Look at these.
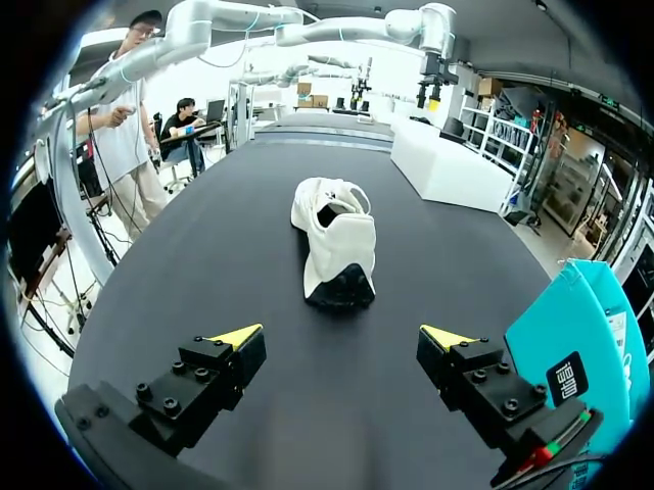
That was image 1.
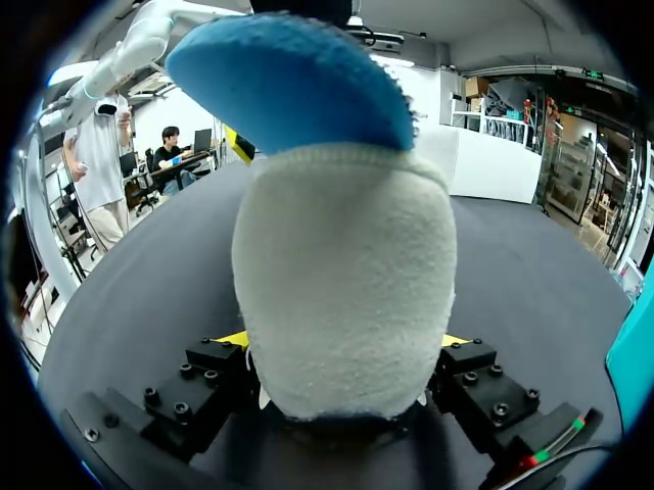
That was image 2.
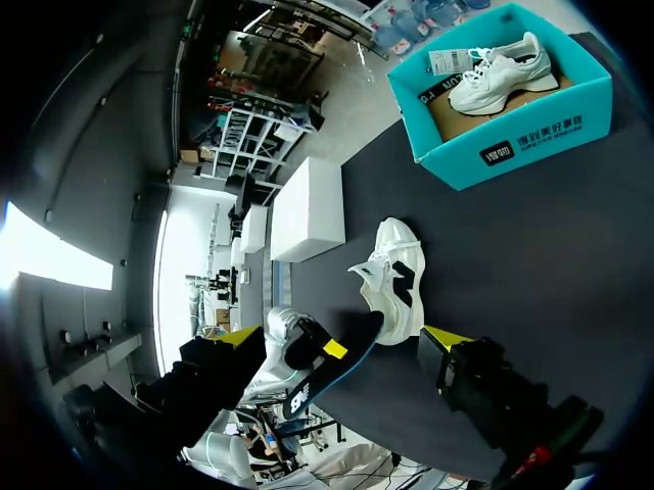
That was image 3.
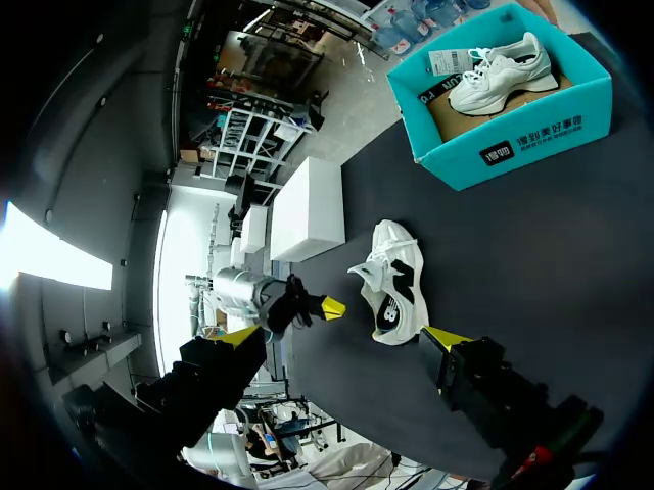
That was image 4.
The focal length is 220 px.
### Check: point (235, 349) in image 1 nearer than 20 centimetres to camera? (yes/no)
yes

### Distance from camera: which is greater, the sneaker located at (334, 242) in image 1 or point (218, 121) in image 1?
point (218, 121) in image 1

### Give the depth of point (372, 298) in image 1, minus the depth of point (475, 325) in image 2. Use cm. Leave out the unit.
13.2

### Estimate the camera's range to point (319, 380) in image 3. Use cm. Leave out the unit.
31.1

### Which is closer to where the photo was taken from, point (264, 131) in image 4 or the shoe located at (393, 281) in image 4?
shoe located at (393, 281) in image 4

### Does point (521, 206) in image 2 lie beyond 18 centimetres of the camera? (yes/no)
yes

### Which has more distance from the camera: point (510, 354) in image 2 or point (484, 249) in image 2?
point (484, 249) in image 2

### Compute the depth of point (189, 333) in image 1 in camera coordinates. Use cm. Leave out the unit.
20.0

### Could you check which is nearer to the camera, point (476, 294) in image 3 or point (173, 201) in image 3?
point (476, 294) in image 3

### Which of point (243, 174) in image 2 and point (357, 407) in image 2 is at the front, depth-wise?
point (357, 407) in image 2

